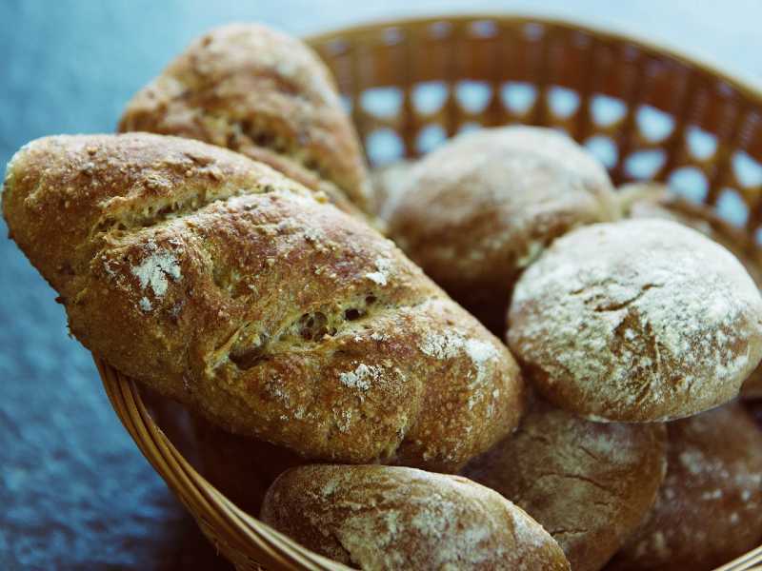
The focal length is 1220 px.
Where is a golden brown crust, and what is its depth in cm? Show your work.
Pixel: (258, 108)
Endpoints: (167, 68), (361, 153)
Size in pixels = √((361 − 167)² + (153 − 68)²) = 212 px
True size ≈ 11.0 cm
Distance from the camera = focal length × true size / size in pixels = 1220 × 11.0 / 212 = 63.3 cm
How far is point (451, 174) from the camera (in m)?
0.656
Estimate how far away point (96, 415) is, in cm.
66.3
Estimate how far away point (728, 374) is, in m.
0.549
